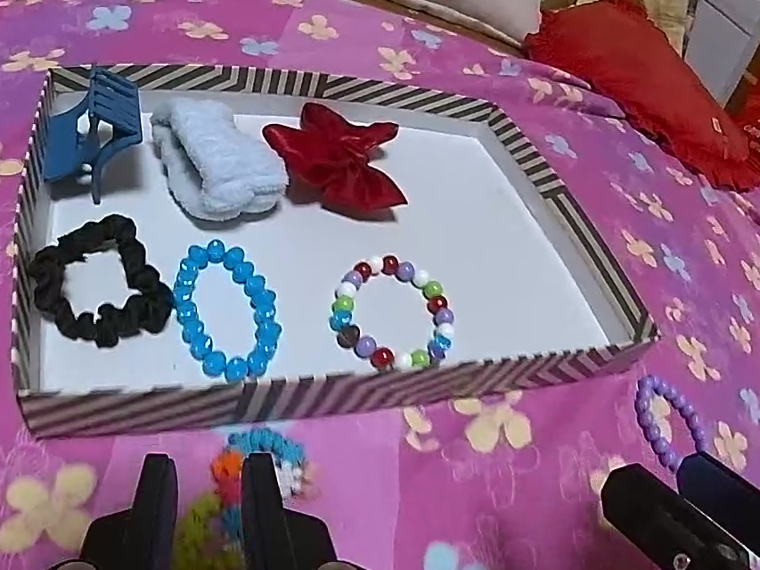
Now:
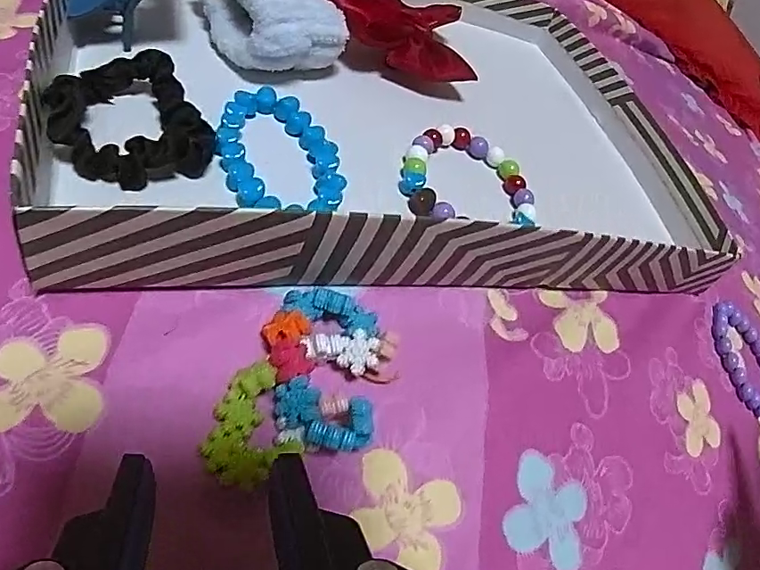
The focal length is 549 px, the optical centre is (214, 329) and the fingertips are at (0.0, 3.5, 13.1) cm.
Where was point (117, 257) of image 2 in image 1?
[96, 417]
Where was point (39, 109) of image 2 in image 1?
[26, 283]
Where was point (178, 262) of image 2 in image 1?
[142, 419]
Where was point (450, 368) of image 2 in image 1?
[365, 483]
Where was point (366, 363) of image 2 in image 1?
[292, 488]
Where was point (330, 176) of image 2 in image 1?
[268, 325]
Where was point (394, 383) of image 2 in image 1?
[316, 500]
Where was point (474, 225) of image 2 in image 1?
[379, 371]
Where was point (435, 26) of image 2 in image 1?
[373, 147]
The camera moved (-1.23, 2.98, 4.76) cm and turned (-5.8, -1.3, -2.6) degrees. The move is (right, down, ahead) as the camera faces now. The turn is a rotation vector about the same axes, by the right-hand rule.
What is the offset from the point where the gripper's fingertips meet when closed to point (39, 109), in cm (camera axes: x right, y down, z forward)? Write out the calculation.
Match in image 1: (26, 283)
Lens distortion: too large to triangulate
Estimated depth ≈ 16.3 cm
Right of the camera ≈ -5.7 cm
Down from the camera ≈ -7.2 cm
Offset = (right, down, depth) − fingertips = (-5.7, -7.2, 16.3) − (0.0, 3.5, 13.1) = (-5.7, -10.7, 3.2) cm
Between the fingers? no
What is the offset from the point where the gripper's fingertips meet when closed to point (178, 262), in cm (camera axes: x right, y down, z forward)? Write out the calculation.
Match in image 1: (142, 419)
Lens distortion: small
Without the rotation = (142, 419) rotated by (5.8, 1.3, 2.6) degrees = (153, 360)
Disparity in y = 360 − 262 = 98 px
Pixels from centre = 360 − 329 = 31 px
Depth = (focal length × move down − pixels from centre × move ahead) ÷ disparity = (549 × 2.98 − 31 × 4.76) ÷ 98 = (1636.02 − 147.56) ÷ 98 = 1488.46 ÷ 98 = 15.2 cm
Right of the camera = (x − centre x) × depth ÷ focal length = (178 − 214) × 15.2 ÷ 549 = -1.0 cm
Down from the camera = (y − centre y) × depth ÷ focal length = (262 − 329) × 15.2 ÷ 549 = -1.9 cm
Offset = (right, down, depth) − fingertips = (-1.0, -1.9, 15.2) − (0.0, 3.5, 13.1) = (-1.0, -5.4, 2.1) cm
Between the fingers? no
